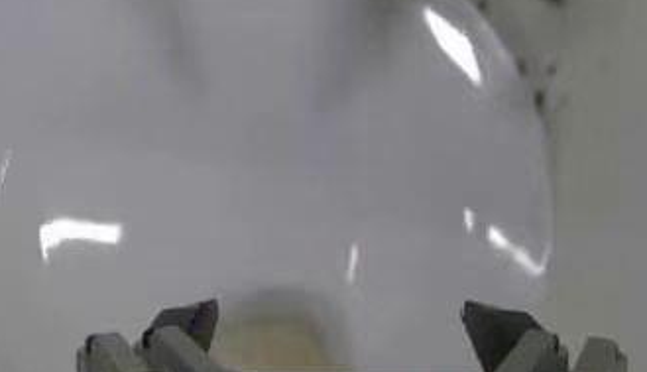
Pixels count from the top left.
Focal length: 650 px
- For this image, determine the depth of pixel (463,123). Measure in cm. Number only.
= 33.9
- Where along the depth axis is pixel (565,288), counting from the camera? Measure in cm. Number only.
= 36.7
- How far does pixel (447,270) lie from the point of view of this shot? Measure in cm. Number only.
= 35.3
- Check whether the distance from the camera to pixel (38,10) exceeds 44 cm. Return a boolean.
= false
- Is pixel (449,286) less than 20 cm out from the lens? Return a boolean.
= false
